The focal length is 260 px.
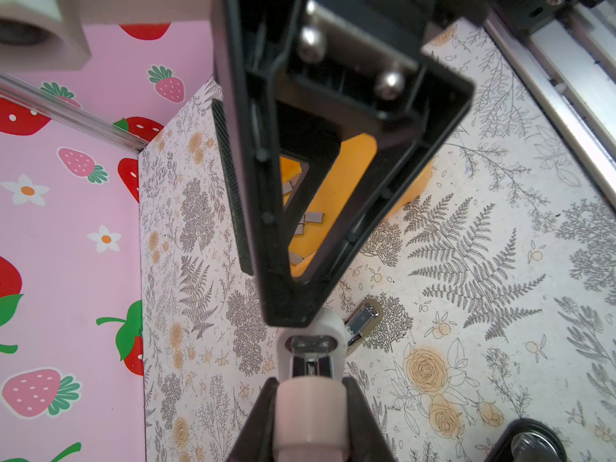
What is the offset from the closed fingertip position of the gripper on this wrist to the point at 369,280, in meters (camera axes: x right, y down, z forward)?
(0.071, 0.001, 0.207)

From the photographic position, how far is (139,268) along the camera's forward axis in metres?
0.626

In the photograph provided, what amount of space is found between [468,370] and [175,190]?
587 mm

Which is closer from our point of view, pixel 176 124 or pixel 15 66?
pixel 15 66

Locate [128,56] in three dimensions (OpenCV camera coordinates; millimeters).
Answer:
(-377, -344, 566)

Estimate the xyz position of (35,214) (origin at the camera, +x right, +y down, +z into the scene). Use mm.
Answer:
(-528, -31, 513)

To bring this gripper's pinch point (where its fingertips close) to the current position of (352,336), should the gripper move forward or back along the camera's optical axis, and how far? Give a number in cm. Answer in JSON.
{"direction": "forward", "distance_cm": 18.6}

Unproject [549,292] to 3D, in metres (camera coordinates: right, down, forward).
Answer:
(0.206, 0.049, 0.213)

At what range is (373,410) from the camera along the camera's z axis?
26.9cm

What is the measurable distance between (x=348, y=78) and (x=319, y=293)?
56 millimetres

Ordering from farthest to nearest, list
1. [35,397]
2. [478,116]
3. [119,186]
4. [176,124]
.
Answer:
[119,186], [176,124], [35,397], [478,116]

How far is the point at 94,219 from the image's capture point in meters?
0.592

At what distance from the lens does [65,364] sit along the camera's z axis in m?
0.456

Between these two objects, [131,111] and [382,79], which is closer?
[382,79]

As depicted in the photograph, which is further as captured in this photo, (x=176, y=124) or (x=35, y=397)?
(x=176, y=124)

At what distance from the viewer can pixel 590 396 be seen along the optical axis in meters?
0.189

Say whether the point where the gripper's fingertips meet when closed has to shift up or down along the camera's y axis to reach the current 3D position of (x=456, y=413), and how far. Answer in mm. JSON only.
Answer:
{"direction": "down", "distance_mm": 104}

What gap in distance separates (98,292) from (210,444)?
375 millimetres

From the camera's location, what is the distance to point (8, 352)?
0.411 metres

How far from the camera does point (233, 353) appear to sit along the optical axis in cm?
39.3

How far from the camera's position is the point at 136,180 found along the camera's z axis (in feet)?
2.357

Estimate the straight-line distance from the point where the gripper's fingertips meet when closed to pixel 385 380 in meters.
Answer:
0.217

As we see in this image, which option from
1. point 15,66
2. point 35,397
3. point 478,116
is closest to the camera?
point 15,66

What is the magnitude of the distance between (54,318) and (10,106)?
0.429 m

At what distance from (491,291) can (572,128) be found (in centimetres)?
15.1

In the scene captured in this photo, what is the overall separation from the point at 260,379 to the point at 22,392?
0.390 meters

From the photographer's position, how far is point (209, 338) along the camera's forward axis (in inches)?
16.80
